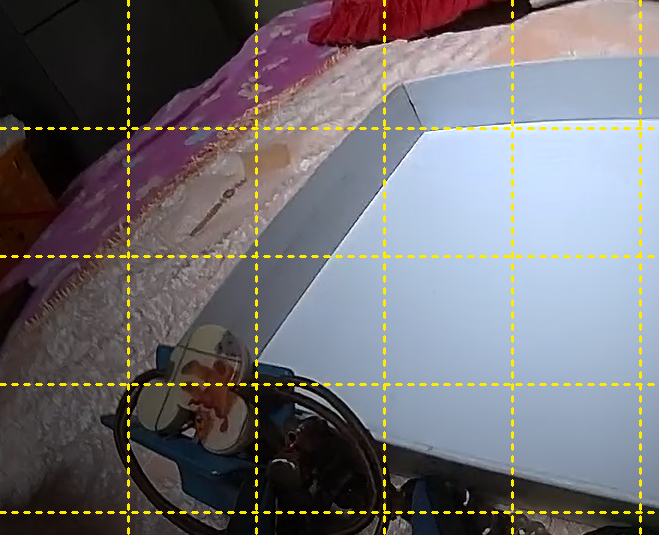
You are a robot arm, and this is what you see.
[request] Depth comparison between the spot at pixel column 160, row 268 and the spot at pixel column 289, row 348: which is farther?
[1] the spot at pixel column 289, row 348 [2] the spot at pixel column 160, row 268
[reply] 2
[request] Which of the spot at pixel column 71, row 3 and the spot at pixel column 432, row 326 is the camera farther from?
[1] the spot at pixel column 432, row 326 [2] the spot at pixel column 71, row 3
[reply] 2
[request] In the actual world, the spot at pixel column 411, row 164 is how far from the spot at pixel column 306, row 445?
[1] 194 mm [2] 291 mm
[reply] 1
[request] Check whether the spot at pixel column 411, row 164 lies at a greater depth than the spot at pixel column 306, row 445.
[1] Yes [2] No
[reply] 1
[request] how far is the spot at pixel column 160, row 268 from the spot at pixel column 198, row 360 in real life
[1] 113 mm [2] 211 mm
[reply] 2
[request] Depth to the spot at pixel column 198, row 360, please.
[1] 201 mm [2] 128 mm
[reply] 2
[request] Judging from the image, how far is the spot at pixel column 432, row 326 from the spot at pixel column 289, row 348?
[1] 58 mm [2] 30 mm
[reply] 1
